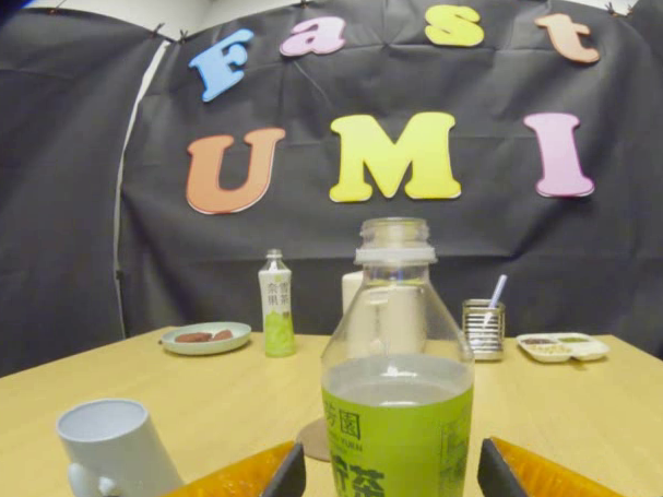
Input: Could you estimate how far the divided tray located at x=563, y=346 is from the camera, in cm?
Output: About 47.7 cm.
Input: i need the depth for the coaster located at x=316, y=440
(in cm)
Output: About 29.6 cm.
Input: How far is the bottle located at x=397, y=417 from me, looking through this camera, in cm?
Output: About 10.1 cm.
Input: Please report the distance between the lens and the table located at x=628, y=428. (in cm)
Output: About 20.7 cm.
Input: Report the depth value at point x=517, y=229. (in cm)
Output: About 75.6 cm.
